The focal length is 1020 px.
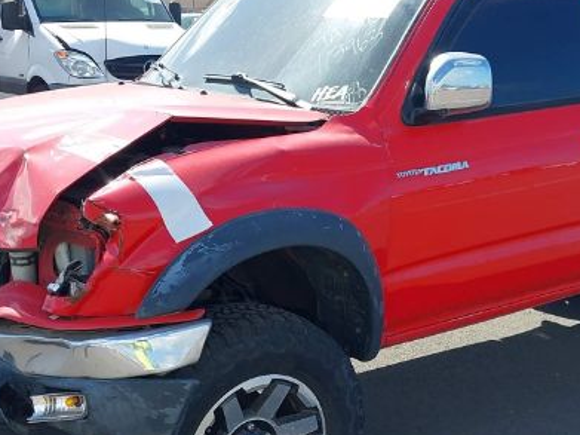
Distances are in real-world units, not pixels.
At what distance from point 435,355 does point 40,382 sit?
288 centimetres

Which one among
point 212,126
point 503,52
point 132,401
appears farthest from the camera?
point 503,52

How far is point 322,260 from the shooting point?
355 cm

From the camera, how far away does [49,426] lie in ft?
10.3

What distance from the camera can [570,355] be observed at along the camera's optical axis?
5.48 meters

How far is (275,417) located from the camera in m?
3.40

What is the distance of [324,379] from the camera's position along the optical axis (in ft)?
11.1

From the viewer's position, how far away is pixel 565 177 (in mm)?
4186

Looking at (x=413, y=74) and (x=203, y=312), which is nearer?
(x=203, y=312)

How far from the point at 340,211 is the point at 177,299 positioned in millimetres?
725

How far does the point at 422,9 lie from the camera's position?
3.90 metres

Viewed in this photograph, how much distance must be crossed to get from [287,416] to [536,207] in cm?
142

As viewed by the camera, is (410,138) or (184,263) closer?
(184,263)

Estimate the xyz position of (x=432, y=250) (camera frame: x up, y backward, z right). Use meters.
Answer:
(-0.12, -3.84, 0.54)

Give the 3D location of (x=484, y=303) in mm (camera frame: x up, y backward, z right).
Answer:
(-352, -4149, 798)

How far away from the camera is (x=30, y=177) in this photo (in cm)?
316

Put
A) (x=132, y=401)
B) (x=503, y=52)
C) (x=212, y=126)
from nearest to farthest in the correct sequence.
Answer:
(x=132, y=401), (x=212, y=126), (x=503, y=52)

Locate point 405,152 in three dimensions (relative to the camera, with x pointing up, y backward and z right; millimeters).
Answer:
(233, -3698, 418)

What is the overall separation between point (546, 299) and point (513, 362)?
40.2 inches

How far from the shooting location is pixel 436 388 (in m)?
4.98

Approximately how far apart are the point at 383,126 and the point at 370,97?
124 millimetres

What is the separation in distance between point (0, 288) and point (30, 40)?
959 centimetres

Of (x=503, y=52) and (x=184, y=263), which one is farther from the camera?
(x=503, y=52)
